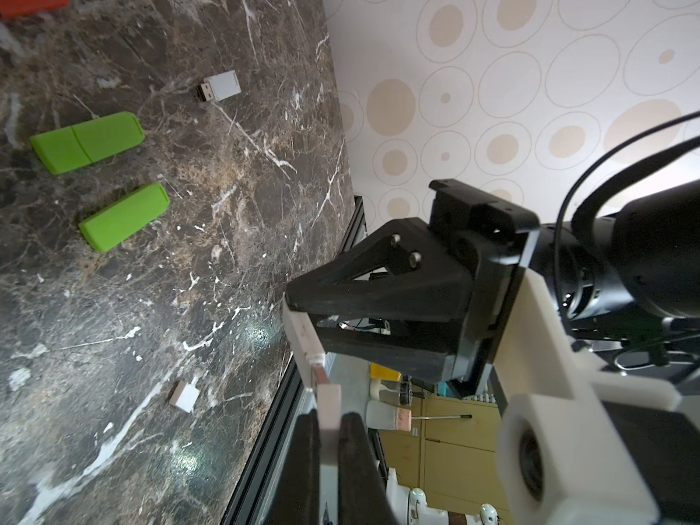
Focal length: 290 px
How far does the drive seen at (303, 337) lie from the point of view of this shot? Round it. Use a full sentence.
The drive seen at (303, 337) lies at roughly 13 centimetres from the camera.

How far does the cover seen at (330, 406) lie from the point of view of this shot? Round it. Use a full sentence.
The cover seen at (330, 406) lies at roughly 9 centimetres from the camera.

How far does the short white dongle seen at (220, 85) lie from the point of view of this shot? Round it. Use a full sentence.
The short white dongle seen at (220, 85) lies at roughly 25 centimetres from the camera.

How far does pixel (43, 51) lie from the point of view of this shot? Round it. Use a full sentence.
Pixel (43, 51) lies at roughly 14 centimetres from the camera.

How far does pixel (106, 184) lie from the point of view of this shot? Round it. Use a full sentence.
Pixel (106, 184) lies at roughly 17 centimetres from the camera.

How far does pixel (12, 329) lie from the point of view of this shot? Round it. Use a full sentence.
Pixel (12, 329) lies at roughly 12 centimetres from the camera.

